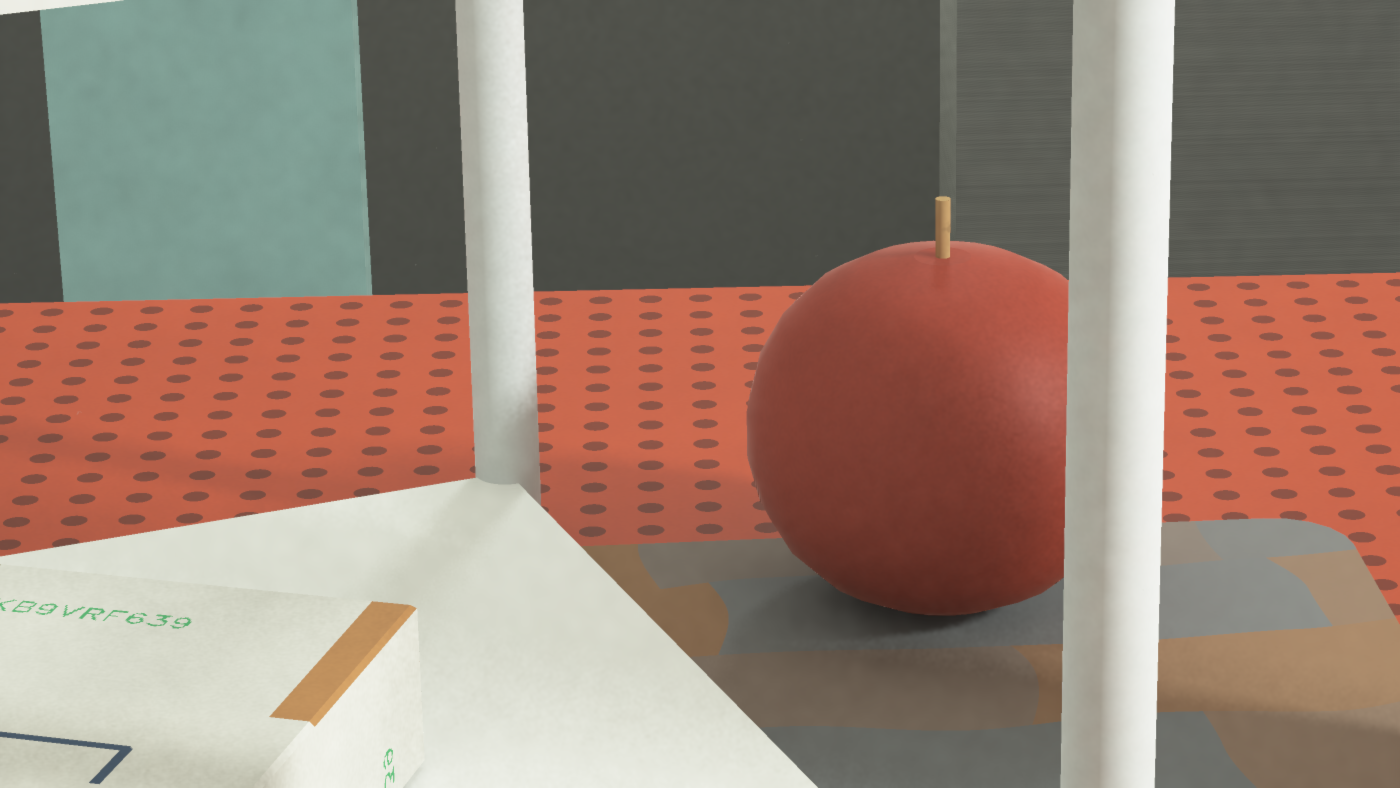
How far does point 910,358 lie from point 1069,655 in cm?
15.8

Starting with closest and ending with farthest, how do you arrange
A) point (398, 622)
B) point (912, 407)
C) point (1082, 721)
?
point (1082, 721) < point (398, 622) < point (912, 407)

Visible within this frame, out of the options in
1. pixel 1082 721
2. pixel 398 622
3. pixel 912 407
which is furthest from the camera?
pixel 912 407

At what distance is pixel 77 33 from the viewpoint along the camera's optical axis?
100.68 inches

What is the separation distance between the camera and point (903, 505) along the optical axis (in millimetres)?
620

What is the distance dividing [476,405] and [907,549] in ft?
0.320

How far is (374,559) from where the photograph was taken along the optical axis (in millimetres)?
654

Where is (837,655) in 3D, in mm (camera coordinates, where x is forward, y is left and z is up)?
(637, -23, -44)

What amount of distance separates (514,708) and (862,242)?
288.5 cm

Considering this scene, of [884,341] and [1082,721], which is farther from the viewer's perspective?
[884,341]

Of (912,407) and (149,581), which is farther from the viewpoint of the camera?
(912,407)

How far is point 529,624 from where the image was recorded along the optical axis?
2.057 feet

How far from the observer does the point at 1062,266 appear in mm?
3264

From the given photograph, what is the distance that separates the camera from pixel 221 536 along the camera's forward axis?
66.5 cm

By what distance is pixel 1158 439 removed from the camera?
0.456 meters

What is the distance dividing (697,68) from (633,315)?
10.634 feet

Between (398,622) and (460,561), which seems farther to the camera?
(460,561)

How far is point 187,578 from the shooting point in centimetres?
64.8

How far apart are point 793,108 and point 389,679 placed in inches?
131.44

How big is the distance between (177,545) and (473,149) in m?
0.086

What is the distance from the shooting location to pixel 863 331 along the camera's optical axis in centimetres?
62.5

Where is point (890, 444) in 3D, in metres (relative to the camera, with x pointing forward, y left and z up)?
(0.618, -0.031, -0.008)

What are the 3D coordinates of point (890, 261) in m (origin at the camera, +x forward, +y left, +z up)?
(0.639, -0.032, 0.022)
